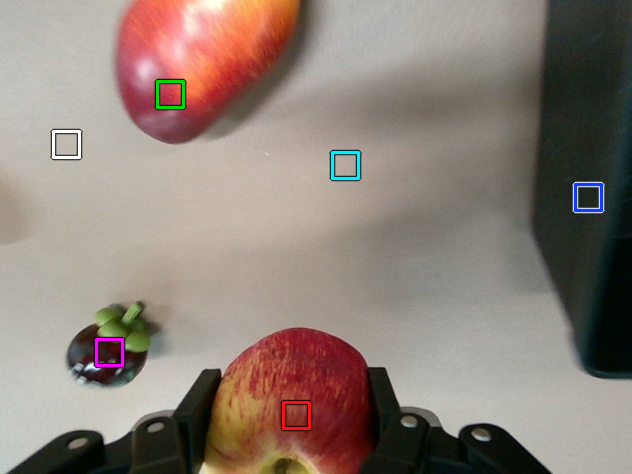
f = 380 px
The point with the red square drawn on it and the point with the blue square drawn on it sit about 132 mm from each other.
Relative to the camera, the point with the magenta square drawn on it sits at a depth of 306 mm.
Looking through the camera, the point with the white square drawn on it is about 263 mm away.
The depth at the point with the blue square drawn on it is 142 mm.
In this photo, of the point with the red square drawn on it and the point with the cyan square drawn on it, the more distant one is the point with the cyan square drawn on it.
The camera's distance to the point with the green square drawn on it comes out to 177 mm.
